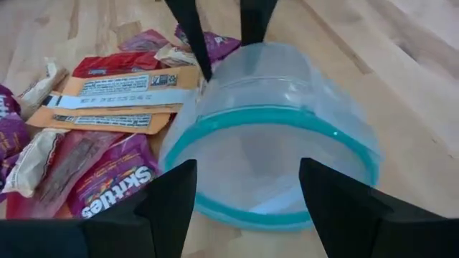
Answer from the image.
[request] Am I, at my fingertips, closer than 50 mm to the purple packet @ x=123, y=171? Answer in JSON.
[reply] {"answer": false}
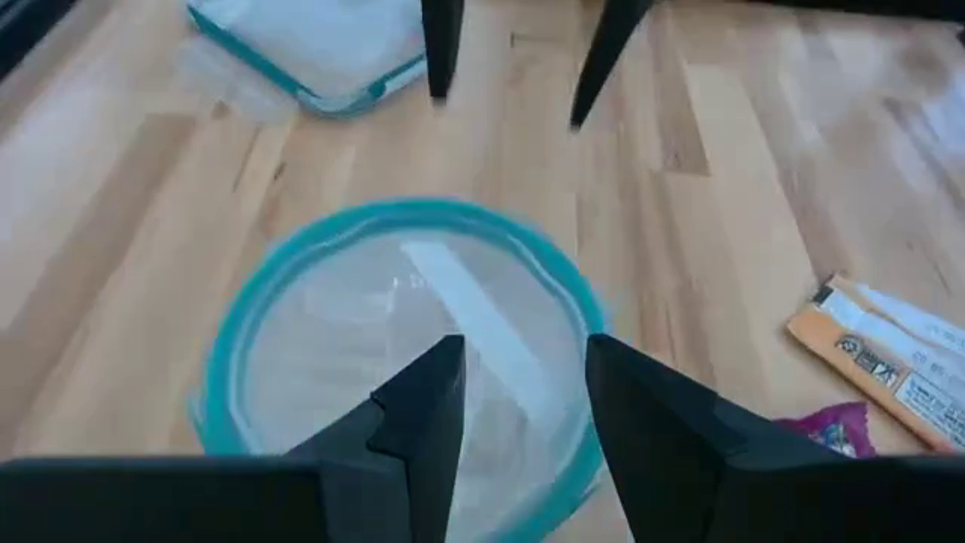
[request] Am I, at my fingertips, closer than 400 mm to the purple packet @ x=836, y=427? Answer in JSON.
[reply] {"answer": true}
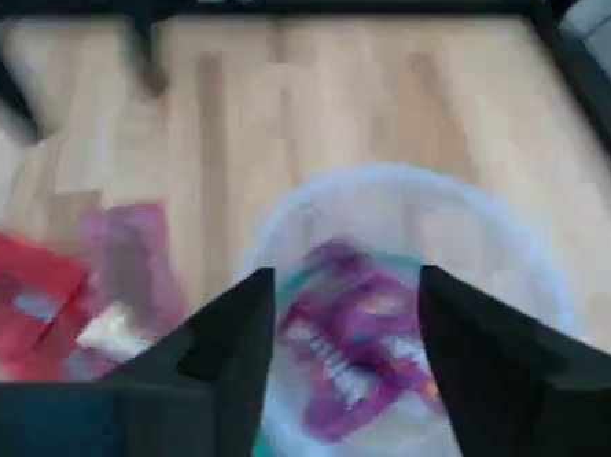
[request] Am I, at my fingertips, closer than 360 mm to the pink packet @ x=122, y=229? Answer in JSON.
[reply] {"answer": true}
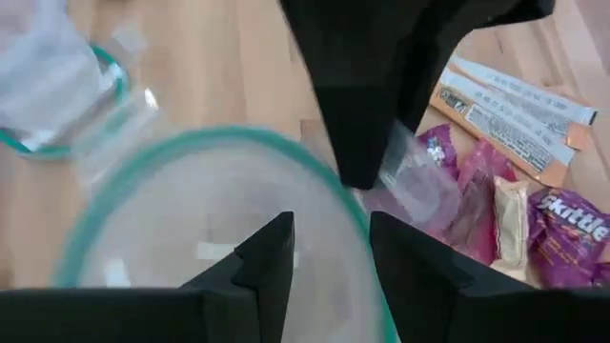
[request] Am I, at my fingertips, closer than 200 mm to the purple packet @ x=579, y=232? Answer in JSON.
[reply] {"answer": false}
